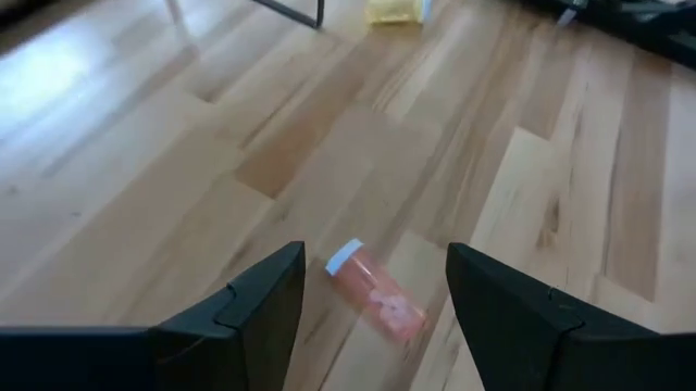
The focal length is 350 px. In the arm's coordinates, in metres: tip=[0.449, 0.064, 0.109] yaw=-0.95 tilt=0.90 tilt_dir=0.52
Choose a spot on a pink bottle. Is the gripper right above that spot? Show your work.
Pink bottle: at (371, 288)
Spot straight below the gripper: (344, 330)
Gap right in the image ≈ 0.016 m
Gap up in the image ≈ 0.026 m
Image right, in the arm's axes = (cos(yaw), sin(yaw)) = (cos(-0.95), sin(-0.95)) = (0.582, -0.813)
Image up, in the arm's axes = (-sin(yaw), cos(yaw)) = (0.813, 0.582)
Move = gap right × image right + gap up × image up = 0.016 × (0.582, -0.813) + 0.026 × (0.813, 0.582) = (0.030, 0.002) m
Goal = tip + move = (0.449, 0.064) + (0.030, 0.002) = (0.479, 0.066) m
Length of the move = √(0.030² + 0.002²) = 0.030 m
Lined up (within 0.02 m)? 0.030 ≥ 0.02, so no
